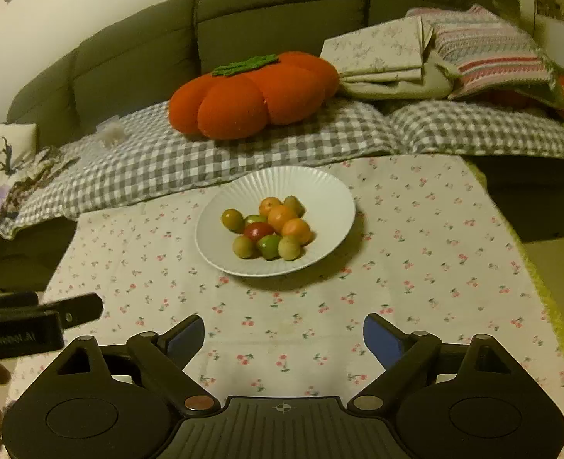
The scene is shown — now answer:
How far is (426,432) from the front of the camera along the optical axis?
1.61 inches

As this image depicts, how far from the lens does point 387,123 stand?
1.743 feet

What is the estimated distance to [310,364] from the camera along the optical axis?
25.8 centimetres

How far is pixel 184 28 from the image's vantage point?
31.51 inches

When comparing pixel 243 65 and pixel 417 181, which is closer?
pixel 417 181

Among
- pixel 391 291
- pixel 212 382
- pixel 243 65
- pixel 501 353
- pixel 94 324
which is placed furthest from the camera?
pixel 243 65

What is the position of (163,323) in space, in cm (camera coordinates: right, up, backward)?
(-14.8, -11.4, -32.5)

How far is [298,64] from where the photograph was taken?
1.624 ft

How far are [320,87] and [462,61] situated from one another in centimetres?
35.6

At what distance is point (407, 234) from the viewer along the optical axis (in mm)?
353

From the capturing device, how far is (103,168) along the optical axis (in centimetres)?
55.6

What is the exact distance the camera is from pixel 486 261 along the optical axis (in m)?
0.29

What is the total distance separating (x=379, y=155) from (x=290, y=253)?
263mm

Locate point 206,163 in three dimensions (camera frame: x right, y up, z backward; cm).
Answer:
(-13.9, 12.2, -51.1)

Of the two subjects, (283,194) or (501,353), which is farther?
(283,194)

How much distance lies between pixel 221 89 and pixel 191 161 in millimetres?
146

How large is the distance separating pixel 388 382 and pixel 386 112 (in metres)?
0.69

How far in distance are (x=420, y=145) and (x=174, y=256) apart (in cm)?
45.0

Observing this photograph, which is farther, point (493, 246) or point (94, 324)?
point (94, 324)

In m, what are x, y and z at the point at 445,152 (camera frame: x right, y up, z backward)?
(0.297, 0.145, -0.453)

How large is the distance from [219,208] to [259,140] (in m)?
0.17

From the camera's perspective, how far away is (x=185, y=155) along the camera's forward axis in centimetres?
52.4

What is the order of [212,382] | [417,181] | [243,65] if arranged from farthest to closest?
1. [243,65]
2. [417,181]
3. [212,382]
